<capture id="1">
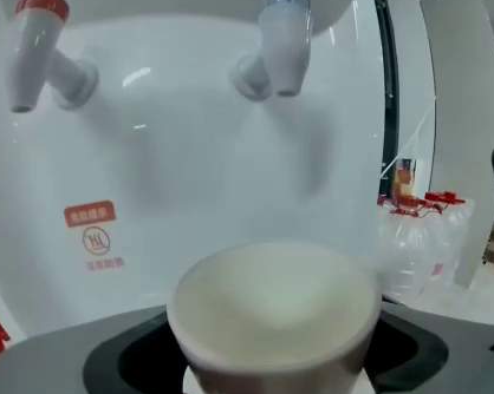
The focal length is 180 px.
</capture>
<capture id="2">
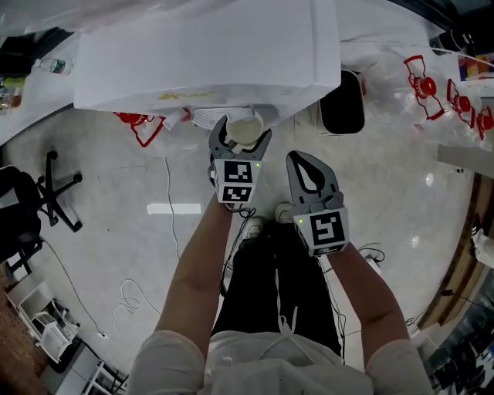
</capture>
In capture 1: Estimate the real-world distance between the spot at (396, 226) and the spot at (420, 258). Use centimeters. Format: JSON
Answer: {"value_cm": 14.5}
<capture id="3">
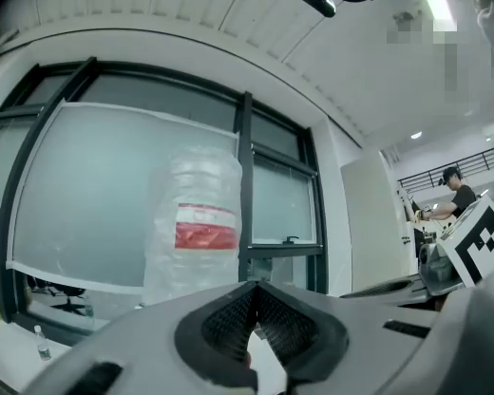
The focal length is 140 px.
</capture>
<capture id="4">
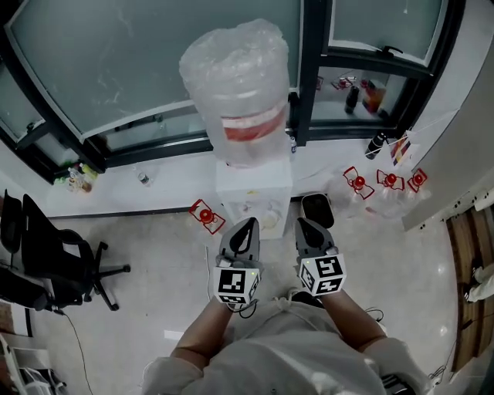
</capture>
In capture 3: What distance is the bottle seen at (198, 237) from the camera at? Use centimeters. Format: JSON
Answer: {"value_cm": 27.9}
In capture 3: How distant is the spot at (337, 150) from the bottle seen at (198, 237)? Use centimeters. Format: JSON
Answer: {"value_cm": 168.6}
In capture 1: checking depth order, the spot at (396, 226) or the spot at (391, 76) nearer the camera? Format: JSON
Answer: {"value": "spot at (396, 226)"}
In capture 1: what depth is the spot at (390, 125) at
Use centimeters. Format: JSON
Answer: {"value_cm": 93.9}
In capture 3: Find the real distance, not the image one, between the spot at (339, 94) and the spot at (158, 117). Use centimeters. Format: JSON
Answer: {"value_cm": 203.5}
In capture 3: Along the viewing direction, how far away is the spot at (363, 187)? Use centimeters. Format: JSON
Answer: {"value_cm": 103.5}
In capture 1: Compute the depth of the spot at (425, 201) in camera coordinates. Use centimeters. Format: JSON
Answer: {"value_cm": 51.3}
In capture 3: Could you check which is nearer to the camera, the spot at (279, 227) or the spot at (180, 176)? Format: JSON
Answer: {"value": "spot at (180, 176)"}
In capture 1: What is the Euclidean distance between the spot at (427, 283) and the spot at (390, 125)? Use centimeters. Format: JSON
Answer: {"value_cm": 102.9}
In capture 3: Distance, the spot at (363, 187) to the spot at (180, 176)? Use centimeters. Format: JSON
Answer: {"value_cm": 136.6}
